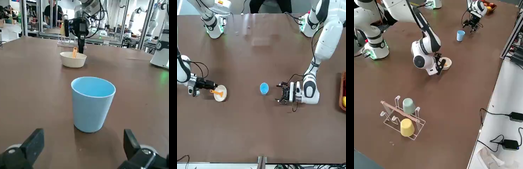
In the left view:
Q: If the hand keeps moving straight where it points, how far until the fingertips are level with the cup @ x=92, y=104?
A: About 5.4 cm.
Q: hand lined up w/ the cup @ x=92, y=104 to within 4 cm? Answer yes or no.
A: Yes.
